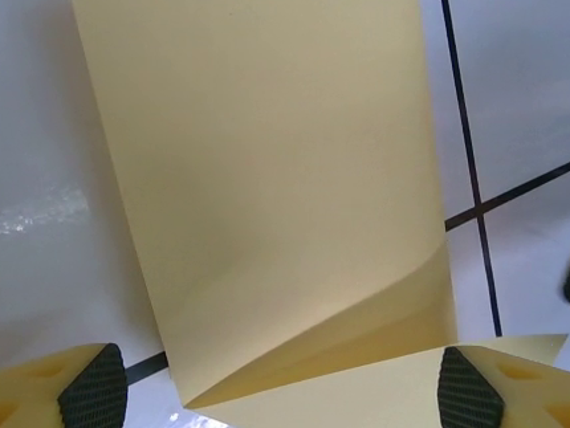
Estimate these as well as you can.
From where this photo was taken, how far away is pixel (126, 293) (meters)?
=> Roughly 0.115 meters.
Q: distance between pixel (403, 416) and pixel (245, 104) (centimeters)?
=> Roughly 10.5 centimeters.
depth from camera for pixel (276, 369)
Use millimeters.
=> Roughly 135 millimeters.
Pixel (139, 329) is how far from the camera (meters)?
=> Roughly 0.117 meters.
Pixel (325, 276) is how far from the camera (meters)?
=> Roughly 0.143 meters.
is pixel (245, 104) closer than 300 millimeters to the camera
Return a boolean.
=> True
